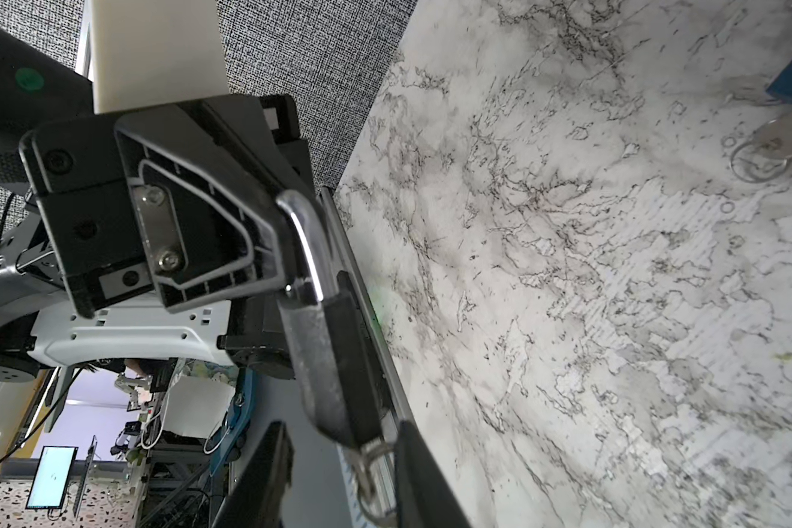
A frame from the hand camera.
**When handing tools across in bottom-to-top image order, which of the grey padlock at x=327, y=356 or the key at x=367, y=451 passes over first?**
the key

**Using screen coordinates where y increases downward, is the dy needed to move a cursor from the grey padlock at x=327, y=356 to the key at x=367, y=451 positive or negative?**
positive

